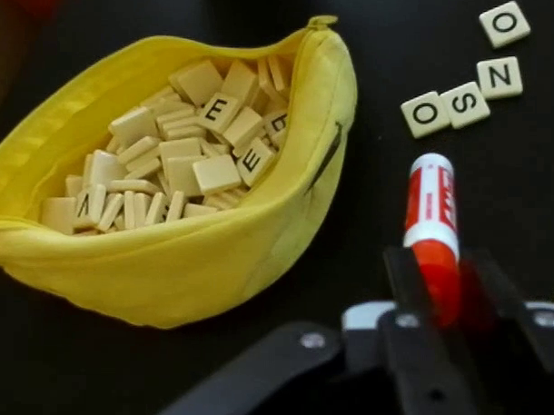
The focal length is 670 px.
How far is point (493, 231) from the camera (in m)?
0.306
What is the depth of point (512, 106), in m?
0.321
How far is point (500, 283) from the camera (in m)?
0.145
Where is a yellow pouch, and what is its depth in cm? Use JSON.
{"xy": [210, 262], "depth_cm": 28.0}
